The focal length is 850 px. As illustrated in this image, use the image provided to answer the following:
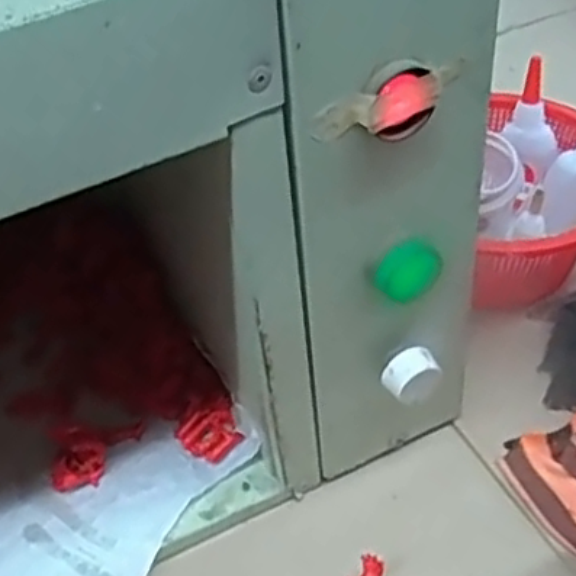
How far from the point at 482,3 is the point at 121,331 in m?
0.281

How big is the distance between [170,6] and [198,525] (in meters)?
0.269

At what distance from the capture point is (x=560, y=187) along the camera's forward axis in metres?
0.517

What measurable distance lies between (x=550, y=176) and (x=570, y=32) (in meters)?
0.300

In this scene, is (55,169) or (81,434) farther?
(81,434)

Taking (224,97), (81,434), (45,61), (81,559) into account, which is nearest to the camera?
(45,61)

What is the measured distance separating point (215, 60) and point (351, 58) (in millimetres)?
50

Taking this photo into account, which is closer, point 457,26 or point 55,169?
point 55,169

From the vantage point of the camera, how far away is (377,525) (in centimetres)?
43.4

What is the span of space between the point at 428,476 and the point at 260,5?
0.921 feet

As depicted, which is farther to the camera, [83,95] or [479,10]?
[479,10]

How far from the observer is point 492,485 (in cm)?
44.5

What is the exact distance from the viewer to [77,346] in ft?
1.606

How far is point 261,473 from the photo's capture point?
17.31 inches

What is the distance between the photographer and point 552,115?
55.2cm

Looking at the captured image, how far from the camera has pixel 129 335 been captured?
0.488 m

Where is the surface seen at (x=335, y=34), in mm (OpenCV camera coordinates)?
(15, -83, 276)

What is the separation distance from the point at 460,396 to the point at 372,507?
7.9 cm

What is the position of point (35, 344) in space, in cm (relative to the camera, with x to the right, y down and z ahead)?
(-14.9, 3.3, 49.2)

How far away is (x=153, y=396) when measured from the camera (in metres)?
0.471

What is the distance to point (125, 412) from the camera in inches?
18.39

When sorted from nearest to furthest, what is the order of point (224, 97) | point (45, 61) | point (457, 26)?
1. point (45, 61)
2. point (224, 97)
3. point (457, 26)

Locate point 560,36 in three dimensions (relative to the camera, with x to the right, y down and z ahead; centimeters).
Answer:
(23.6, -21.9, 75.3)
